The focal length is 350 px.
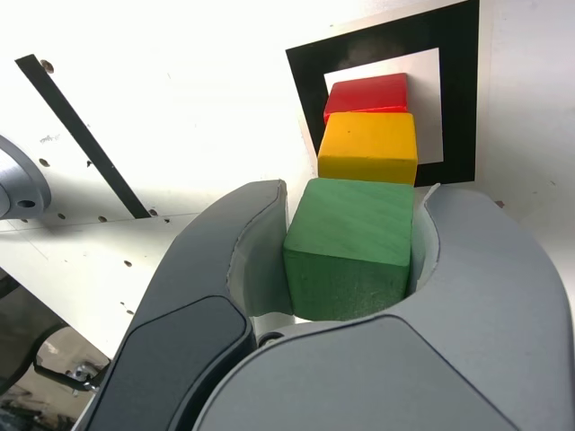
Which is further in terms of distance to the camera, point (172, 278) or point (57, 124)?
point (57, 124)

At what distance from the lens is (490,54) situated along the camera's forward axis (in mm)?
175

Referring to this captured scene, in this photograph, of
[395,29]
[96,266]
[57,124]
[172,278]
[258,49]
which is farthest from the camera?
[96,266]

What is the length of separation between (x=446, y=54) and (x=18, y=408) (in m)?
6.02

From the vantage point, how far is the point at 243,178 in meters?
0.27

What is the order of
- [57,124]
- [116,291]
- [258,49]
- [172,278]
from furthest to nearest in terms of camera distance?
[116,291] > [57,124] > [258,49] > [172,278]

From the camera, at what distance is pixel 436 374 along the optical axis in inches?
2.05

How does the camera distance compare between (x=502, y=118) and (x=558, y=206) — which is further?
(x=558, y=206)

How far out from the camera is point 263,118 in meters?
0.23

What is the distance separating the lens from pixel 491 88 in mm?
185

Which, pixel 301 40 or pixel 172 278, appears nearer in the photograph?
pixel 172 278

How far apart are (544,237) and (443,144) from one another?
105 millimetres

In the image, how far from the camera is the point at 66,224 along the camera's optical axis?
0.36m

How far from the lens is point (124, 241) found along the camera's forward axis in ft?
1.18

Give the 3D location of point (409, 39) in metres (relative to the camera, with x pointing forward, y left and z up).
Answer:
(0.179, -0.064, 0.091)

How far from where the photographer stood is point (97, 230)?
0.36m

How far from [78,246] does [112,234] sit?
0.207 ft

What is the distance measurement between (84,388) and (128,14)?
4.348ft

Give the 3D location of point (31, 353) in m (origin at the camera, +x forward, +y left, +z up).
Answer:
(1.228, 0.895, -0.486)

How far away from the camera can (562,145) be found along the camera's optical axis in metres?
0.20

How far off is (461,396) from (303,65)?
188mm

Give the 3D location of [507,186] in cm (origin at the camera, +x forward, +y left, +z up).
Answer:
(22.1, -14.1, 1.9)

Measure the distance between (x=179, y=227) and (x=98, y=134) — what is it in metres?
0.10
